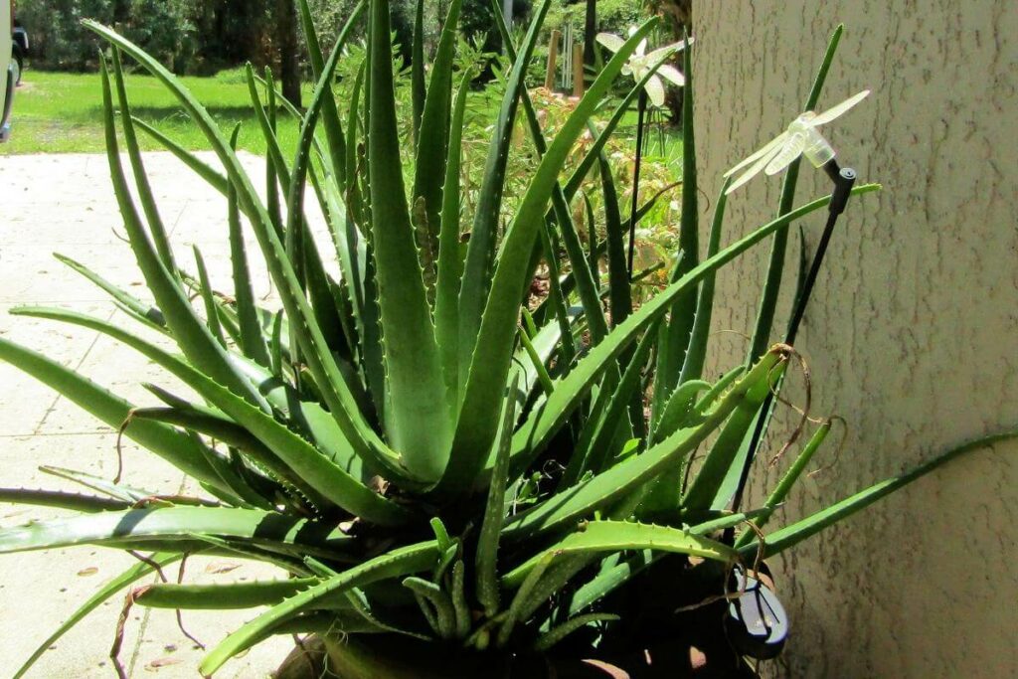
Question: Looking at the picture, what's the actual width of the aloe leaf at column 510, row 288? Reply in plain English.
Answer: About 4.5 centimeters, judging by the image.

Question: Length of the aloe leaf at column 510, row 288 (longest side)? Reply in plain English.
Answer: Estimated 39.9 centimeters.

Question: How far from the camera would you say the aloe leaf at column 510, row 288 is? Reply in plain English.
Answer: The depth is 116.7 centimeters.

